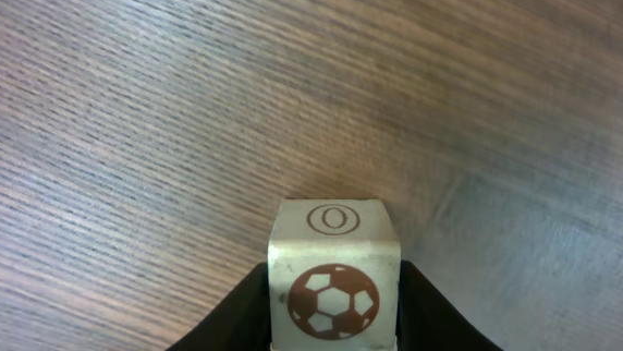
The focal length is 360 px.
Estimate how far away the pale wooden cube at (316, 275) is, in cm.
8.3
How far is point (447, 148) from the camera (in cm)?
10.7
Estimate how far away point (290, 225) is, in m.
0.09
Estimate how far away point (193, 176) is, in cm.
10.7
